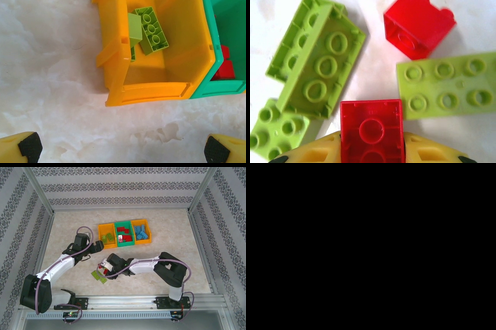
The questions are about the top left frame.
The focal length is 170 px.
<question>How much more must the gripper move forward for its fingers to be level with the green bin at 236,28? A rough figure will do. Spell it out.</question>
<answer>two hundred fourteen millimetres</answer>
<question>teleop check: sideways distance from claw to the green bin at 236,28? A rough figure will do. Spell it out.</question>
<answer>one hundred eighty-seven millimetres right</answer>
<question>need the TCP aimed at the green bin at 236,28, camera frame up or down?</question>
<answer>up</answer>
